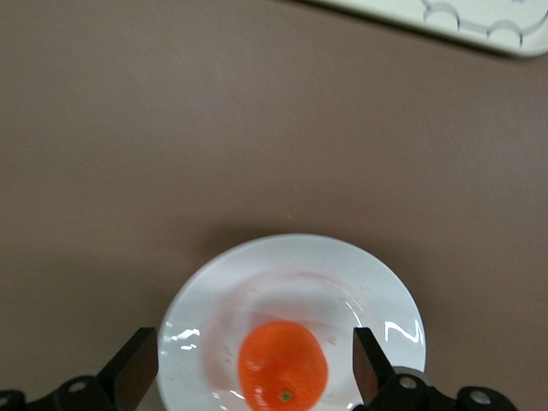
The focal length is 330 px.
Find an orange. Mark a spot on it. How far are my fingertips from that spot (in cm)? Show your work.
Where the fingertips would meet: at (255, 334), depth ≈ 16.4 cm
Orange: at (282, 372), depth ≈ 24.5 cm
Forward = object depth - fingertip depth = 24.5 - 16.4 = 8.1 cm
Right of the fingertips ≈ 1.5 cm
Down from the fingertips ≈ 5.9 cm
Straight-line distance = √(forward² + right² + down²) = √(8.1² + 1.5² + 5.9²) = 10.1 cm
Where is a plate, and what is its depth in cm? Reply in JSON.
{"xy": [291, 261], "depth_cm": 27.6}
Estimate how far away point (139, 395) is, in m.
0.13
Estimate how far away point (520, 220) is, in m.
0.30
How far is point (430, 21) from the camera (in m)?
0.26
